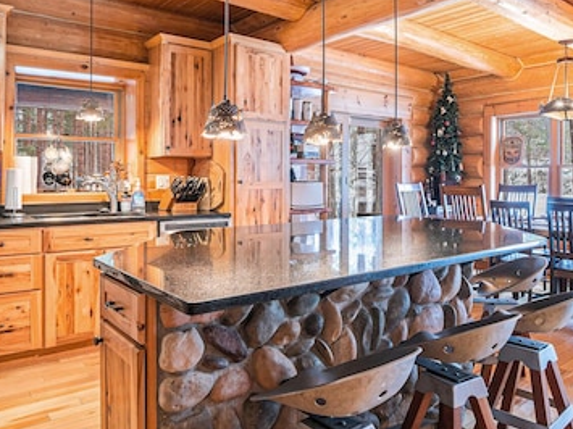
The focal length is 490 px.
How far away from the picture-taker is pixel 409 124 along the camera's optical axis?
663 cm

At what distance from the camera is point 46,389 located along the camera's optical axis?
3052 mm

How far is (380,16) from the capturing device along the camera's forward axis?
362 cm

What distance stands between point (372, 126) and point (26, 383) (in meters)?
4.82

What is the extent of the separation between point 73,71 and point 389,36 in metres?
2.98

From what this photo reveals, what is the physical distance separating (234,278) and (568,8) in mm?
4308

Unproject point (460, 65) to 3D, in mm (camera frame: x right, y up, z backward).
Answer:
(2197, 1888, -6021)

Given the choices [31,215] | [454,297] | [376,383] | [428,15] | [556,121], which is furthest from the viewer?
[556,121]

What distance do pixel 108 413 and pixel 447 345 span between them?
4.13 ft

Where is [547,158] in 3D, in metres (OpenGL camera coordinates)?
(3.33, 0.72, -6.17)

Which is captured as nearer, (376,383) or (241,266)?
(376,383)

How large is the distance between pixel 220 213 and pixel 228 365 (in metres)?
2.72

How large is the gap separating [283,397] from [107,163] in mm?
3592

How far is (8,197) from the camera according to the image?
3.77 metres

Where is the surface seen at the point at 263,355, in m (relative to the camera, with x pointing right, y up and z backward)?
(-0.08, -0.48, -1.73)

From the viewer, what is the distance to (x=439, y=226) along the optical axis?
3092 millimetres

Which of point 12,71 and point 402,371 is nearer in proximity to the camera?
point 402,371

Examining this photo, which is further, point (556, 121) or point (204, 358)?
point (556, 121)

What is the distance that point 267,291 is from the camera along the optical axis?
55.8 inches

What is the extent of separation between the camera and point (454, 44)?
521cm

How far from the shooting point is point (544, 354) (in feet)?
6.88

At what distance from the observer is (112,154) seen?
4.50 metres

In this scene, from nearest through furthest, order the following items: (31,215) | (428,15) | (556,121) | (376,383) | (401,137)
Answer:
(376,383) → (401,137) → (31,215) → (428,15) → (556,121)
